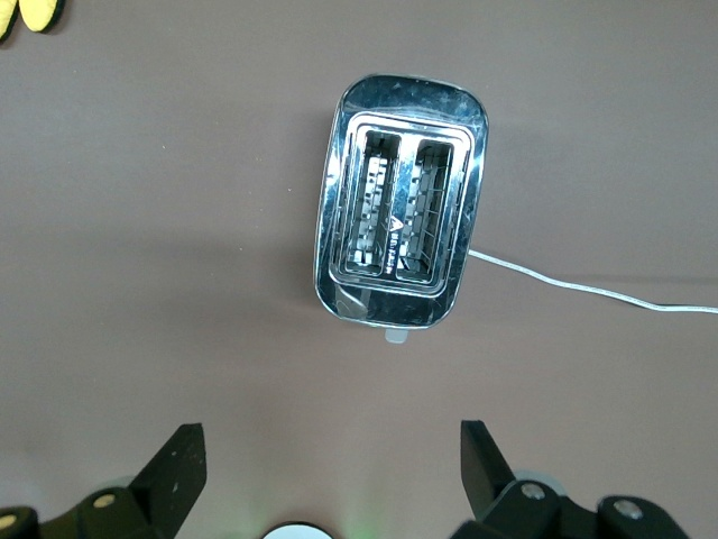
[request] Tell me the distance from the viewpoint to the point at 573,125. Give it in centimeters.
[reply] 58.4 centimeters.
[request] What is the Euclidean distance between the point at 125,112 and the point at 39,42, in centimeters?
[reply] 13.7 centimeters.
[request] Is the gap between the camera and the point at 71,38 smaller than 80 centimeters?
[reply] Yep.
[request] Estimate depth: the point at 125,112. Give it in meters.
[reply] 0.582 meters.
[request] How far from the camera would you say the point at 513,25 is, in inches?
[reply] 22.1 inches.
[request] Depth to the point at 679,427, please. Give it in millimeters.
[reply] 661 millimeters.
